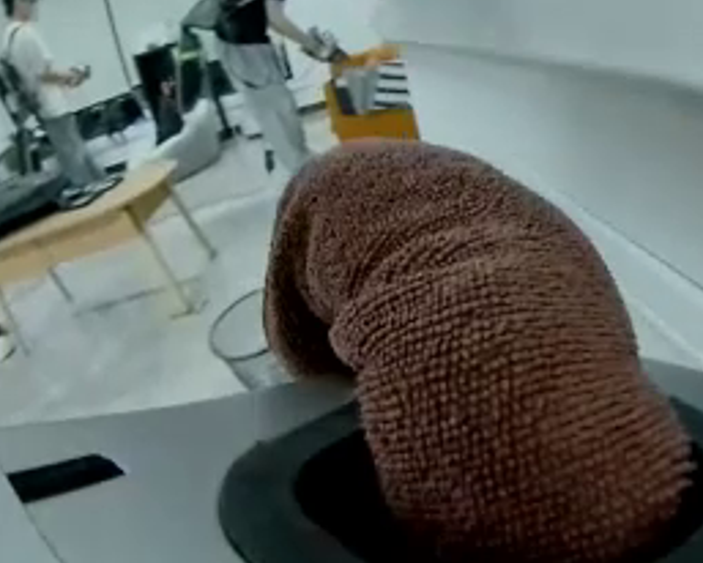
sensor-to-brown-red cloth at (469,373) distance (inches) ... 2.6
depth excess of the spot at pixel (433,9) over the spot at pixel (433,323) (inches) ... 6.3
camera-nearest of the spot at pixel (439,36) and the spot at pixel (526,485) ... spot at pixel (526,485)
